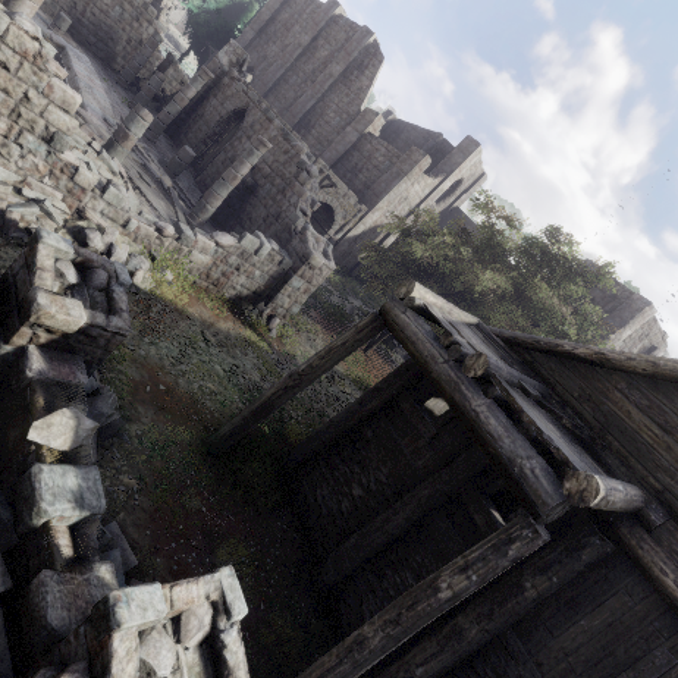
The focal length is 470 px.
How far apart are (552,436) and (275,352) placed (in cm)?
1056

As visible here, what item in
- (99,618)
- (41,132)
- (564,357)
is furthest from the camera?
(41,132)

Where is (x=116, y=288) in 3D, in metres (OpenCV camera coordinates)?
(-3.34, -0.78, 7.15)

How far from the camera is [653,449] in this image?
7.30 m

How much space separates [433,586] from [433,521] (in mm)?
2648

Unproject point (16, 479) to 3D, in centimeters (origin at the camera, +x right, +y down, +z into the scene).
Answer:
(-371, 160, 559)

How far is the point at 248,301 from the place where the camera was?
1660 centimetres

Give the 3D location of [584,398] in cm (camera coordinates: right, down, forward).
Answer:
(437, 103, 825)

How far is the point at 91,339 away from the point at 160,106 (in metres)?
24.8

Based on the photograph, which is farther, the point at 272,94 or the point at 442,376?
the point at 272,94

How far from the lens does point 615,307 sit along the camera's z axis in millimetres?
31138

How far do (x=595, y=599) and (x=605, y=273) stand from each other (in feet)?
65.3

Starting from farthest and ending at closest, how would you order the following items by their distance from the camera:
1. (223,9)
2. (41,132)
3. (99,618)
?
1. (223,9)
2. (41,132)
3. (99,618)

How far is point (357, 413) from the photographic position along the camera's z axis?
10574 mm

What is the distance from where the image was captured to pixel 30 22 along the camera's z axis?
9.15 m

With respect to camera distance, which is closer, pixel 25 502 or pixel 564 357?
pixel 25 502

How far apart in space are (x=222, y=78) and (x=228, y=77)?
18.2 inches

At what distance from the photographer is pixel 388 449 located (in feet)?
32.5

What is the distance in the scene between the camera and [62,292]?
6.53m

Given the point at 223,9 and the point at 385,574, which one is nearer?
the point at 385,574

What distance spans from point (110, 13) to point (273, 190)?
1603cm

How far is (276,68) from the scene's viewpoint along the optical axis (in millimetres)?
36452

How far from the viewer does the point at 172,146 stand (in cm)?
2377
